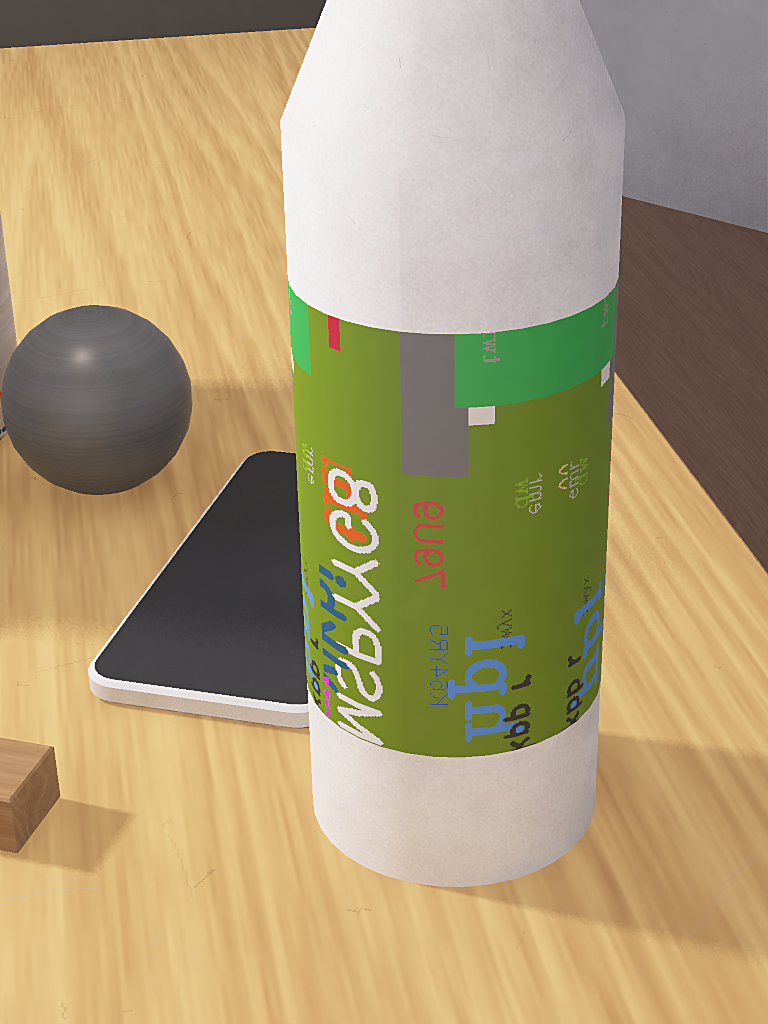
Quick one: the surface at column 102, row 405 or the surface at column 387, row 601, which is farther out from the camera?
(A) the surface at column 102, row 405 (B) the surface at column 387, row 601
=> A
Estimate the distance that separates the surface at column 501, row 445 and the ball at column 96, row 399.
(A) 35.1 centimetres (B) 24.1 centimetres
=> B
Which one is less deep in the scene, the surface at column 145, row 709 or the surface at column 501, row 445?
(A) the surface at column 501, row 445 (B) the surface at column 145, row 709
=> A
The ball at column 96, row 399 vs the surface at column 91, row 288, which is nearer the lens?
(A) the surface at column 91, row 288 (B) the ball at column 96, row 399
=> B
